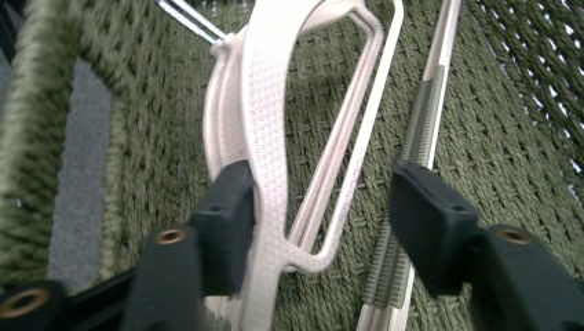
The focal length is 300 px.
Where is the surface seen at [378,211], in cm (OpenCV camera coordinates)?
(5.3, 2.8, 18.3)

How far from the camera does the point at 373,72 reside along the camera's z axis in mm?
221

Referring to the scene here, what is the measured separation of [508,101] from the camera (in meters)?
0.212

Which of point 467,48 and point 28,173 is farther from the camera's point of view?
point 467,48

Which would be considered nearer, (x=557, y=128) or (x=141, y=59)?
(x=141, y=59)

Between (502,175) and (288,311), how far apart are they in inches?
6.23

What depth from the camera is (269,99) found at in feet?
0.315

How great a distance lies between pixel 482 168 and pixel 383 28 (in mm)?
130

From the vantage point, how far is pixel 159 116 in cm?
17.9

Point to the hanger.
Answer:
(269, 104)

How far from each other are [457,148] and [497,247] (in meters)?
0.158

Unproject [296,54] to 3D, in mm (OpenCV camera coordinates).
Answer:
(3, -85, 229)

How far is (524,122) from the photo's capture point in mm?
205

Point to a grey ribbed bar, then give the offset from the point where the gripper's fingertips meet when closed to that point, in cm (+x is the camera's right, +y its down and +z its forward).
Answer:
(420, 117), offset (8.0, -4.1, 9.4)

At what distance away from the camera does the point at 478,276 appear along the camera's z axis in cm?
6.4

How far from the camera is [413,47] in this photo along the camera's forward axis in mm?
231

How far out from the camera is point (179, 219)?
0.594ft

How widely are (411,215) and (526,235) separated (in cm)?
2.6

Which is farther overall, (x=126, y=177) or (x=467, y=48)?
(x=467, y=48)
